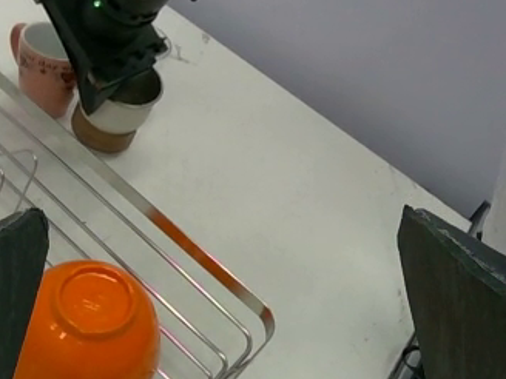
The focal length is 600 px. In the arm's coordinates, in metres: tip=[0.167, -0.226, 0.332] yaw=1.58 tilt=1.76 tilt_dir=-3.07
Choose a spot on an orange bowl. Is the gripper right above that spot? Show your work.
Orange bowl: pixel (88, 361)
Where the gripper would land: below the picture
Error right in the picture ≈ -0.009 m
Error up in the picture ≈ 0.121 m
Picture right, in the arm's axes = (cos(yaw), sin(yaw)) = (cos(1.58), sin(1.58)) = (-0.009, 1.000)
Picture up, in the arm's axes = (-sin(yaw), cos(yaw)) = (-1.000, -0.009)
Move = error right * picture right + error up * picture up = -0.009 * (-0.009, 1.000) + 0.121 * (-1.000, -0.009) = (-0.121, -0.010) m
New position = tip + move = (0.167, -0.226) + (-0.121, -0.010) = (0.046, -0.236) m
Length of the move = sqrt((-0.121)^2 + (-0.010)^2) = 0.121 m
Lined up (within 0.02 m)? 0.121 >= 0.02, so no
